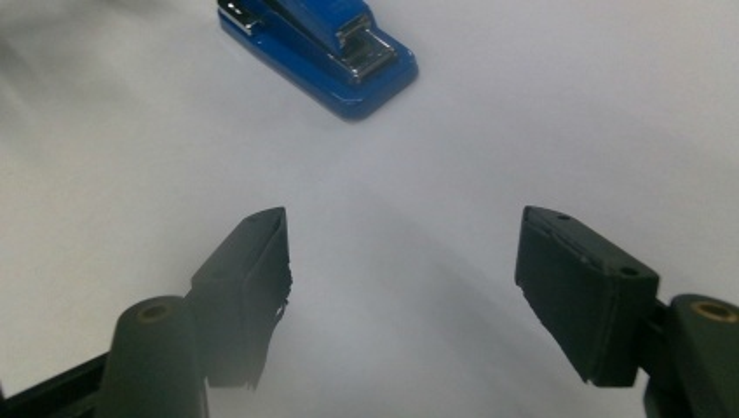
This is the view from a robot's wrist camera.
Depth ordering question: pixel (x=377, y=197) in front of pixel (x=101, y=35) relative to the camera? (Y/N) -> Y
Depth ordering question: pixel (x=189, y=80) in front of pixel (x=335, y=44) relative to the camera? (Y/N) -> N
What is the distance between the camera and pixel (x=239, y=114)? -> About 19.6 cm
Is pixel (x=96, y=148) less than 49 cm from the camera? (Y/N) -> Y
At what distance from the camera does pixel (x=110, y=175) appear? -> About 18.8 cm
